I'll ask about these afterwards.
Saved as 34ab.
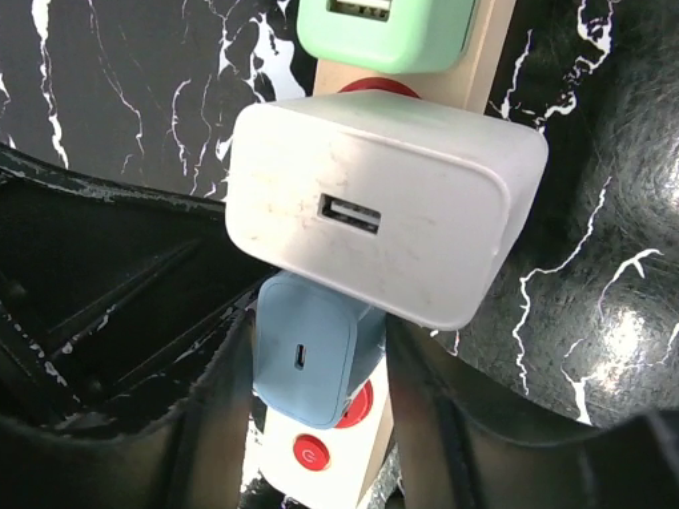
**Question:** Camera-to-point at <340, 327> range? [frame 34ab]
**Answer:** Its depth is about 124mm.

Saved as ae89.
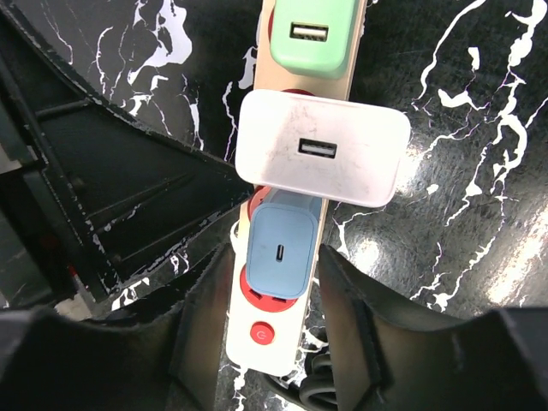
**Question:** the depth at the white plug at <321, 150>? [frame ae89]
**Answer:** 108mm.

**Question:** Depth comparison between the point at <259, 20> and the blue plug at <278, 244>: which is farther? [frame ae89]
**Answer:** My answer is the point at <259, 20>.

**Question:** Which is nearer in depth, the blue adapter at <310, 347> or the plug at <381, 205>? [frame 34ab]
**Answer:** It's the plug.

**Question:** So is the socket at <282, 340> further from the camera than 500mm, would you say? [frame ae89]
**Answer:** No

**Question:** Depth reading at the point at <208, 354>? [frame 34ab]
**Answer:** It's roughly 108mm from the lens.

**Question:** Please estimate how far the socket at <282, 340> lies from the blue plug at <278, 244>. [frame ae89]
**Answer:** About 96mm.

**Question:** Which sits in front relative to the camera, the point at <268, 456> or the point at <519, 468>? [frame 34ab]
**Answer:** The point at <519, 468> is closer.

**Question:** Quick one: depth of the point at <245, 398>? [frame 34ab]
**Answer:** It's 111mm away.

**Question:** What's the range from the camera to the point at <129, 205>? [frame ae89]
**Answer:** The point at <129, 205> sits about 122mm away.

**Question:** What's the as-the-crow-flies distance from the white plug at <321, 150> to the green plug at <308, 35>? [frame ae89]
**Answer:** Roughly 39mm.

